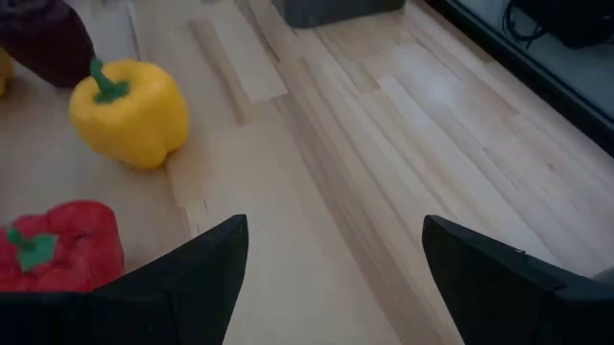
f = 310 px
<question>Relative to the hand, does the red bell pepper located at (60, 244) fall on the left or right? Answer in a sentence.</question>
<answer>To grasp the red bell pepper located at (60, 244), the jaws have to slide left.</answer>
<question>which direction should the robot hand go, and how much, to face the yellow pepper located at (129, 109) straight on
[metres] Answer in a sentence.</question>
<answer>To point right at the yellow pepper located at (129, 109), I need to shift 0.14 metres left and 0.02 metres up.</answer>
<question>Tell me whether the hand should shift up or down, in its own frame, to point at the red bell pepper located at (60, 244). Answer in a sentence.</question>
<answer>In the gripper's own frame, the vertical direction toward the red bell pepper located at (60, 244) is down.</answer>
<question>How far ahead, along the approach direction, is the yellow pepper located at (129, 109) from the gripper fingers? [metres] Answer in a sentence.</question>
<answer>The approach depth from the fingertips to the yellow pepper located at (129, 109) is about 0.12 metres.</answer>
